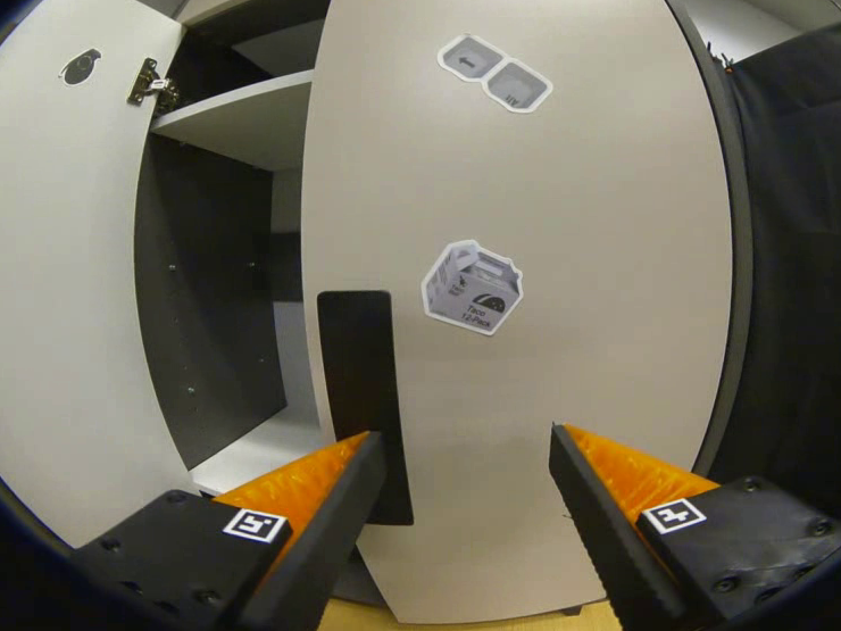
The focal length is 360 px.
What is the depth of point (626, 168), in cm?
17.4
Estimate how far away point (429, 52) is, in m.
0.166
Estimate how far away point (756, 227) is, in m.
0.793
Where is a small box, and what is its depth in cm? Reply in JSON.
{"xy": [475, 277], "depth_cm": 17.0}
